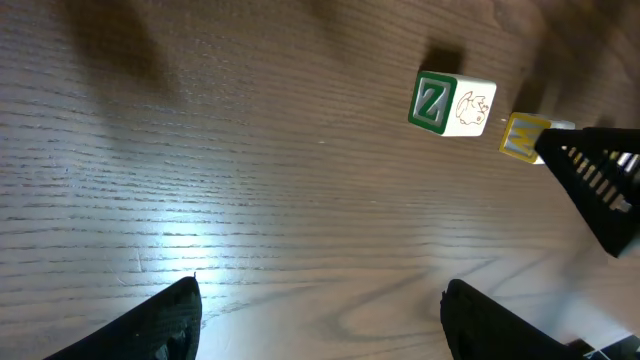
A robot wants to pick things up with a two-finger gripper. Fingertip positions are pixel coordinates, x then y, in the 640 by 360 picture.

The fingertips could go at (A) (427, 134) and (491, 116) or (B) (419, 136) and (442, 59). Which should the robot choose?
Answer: B

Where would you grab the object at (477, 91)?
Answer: [[409, 158], [480, 55]]

